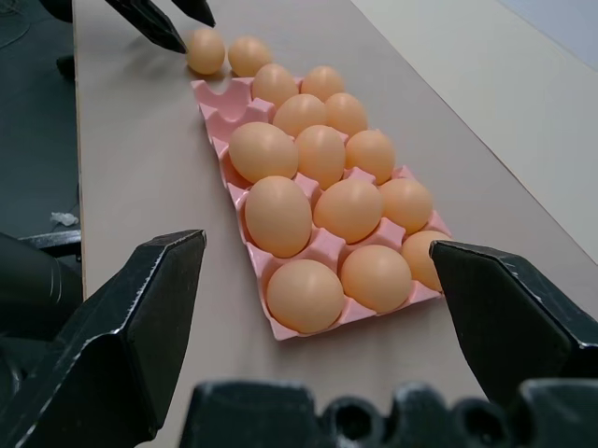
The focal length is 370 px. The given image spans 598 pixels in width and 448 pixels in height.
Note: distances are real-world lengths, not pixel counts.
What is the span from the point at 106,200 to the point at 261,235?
118mm

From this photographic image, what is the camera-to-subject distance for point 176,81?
0.359 metres

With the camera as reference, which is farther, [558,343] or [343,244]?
[343,244]

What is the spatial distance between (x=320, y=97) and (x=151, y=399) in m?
0.306

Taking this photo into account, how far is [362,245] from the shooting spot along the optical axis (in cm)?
23.4

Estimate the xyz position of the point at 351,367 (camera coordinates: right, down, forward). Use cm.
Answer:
(3.2, 8.1, 20.6)

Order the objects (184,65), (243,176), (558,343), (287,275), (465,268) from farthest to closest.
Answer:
(184,65) > (243,176) > (287,275) > (465,268) > (558,343)

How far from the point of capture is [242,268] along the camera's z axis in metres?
0.240

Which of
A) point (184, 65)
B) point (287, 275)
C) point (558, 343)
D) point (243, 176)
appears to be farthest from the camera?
point (184, 65)

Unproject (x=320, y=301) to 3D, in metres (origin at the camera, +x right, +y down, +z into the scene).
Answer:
(0.013, 0.040, 0.188)

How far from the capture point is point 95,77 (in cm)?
33.9

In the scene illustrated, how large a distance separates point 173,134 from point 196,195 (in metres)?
0.072

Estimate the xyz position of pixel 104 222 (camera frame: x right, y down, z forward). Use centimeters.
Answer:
(-12.5, 0.0, 24.1)

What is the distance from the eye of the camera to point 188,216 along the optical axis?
0.846ft

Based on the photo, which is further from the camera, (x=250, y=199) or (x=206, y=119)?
(x=206, y=119)

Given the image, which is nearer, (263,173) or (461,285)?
(461,285)

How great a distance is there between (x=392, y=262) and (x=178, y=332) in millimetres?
151

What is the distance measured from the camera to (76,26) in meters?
0.389

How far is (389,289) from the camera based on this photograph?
20.4 centimetres

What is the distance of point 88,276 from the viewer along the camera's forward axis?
0.705ft

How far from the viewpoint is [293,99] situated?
0.288 meters

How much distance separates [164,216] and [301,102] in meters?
0.133

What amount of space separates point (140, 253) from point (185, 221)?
0.617ft
